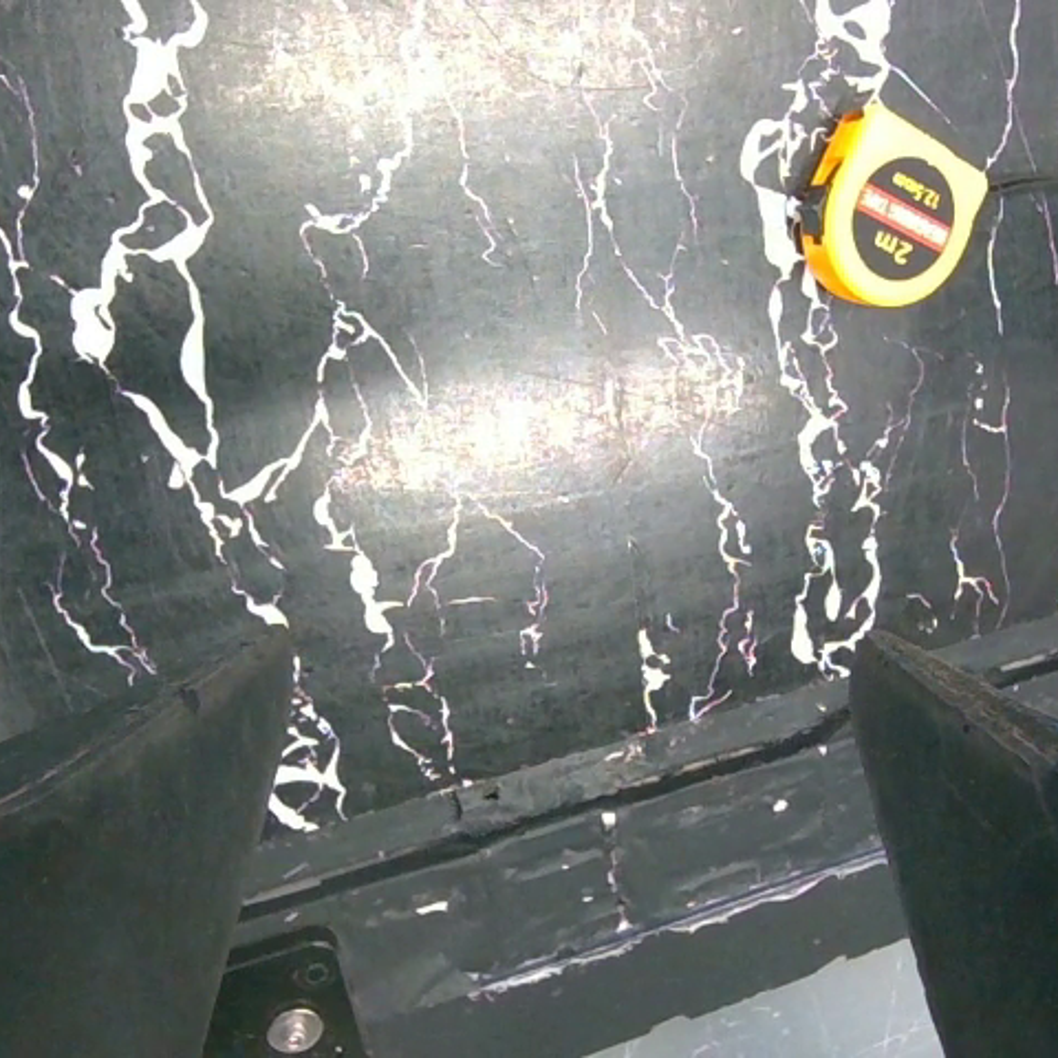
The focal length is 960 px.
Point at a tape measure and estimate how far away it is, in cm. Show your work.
Position in the image: (891, 199)
Endpoints: (844, 299), (927, 133)
Apparent size = √((927 − 844)² + (299 − 133)²) = 186 px
Physical size ≈ 5.9 cm
Distance from the camera = focal length × physical size ÷ apparent size = 960 × 5.9 ÷ 186 = 30.5 cm
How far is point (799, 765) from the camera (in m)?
0.406
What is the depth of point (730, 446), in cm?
34.6
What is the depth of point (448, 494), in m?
0.320
